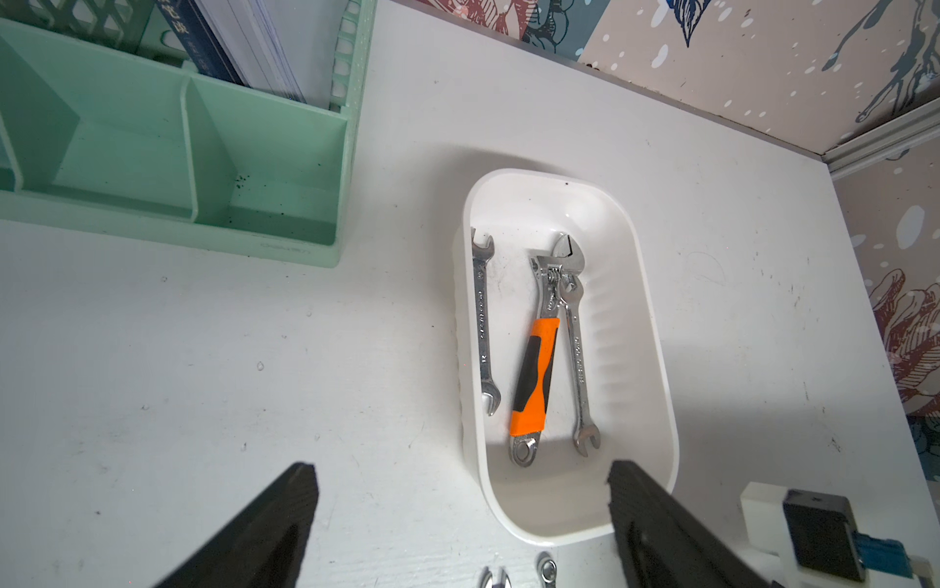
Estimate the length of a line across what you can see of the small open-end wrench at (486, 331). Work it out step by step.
Real span ≈ 14.0 cm
Opposite edges: (482, 247), (491, 415)
Span in the image = √((491 - 482)² + (415 - 247)²) = 168 px
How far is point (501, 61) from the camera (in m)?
0.392
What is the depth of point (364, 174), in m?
0.297
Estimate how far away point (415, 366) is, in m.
0.269
